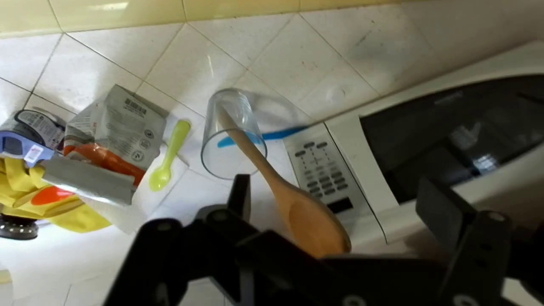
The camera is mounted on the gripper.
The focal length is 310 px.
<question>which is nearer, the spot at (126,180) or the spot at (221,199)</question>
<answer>the spot at (126,180)</answer>
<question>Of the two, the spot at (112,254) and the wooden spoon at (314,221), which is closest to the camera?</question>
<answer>the wooden spoon at (314,221)</answer>
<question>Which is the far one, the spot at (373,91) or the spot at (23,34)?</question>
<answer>the spot at (373,91)</answer>
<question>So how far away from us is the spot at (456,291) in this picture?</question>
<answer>roughly 0.072 metres</answer>
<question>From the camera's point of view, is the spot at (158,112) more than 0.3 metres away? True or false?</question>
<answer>true</answer>
